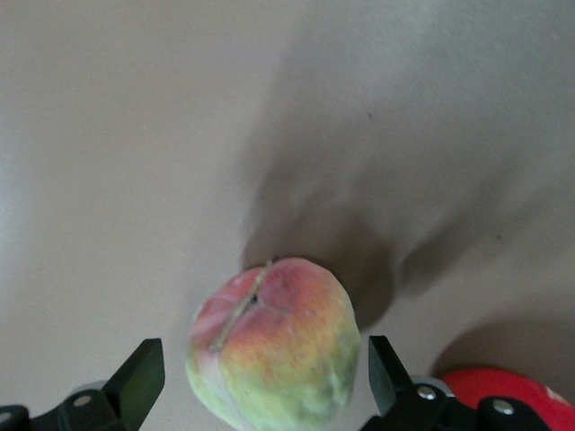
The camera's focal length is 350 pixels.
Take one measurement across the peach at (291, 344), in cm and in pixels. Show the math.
Actual size: about 6.9 cm
Opposite edges: (190, 344), (359, 344)
Size in the image = 359 - 190 = 169 px
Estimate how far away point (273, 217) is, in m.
0.173
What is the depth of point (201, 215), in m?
0.183
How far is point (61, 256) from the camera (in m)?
0.221
